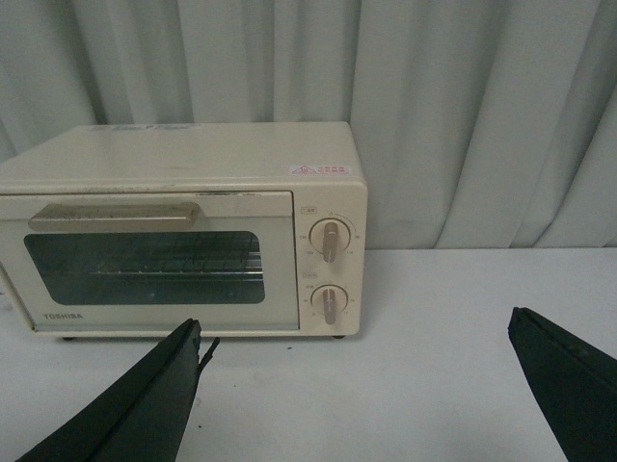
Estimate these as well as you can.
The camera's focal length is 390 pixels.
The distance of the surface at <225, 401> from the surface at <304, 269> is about 15.4 cm.
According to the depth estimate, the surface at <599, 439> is 7.4 cm from the camera.
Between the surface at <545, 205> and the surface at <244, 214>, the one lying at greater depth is the surface at <545, 205>.
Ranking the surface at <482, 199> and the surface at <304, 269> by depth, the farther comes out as the surface at <482, 199>.
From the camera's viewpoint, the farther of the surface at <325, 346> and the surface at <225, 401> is the surface at <325, 346>.
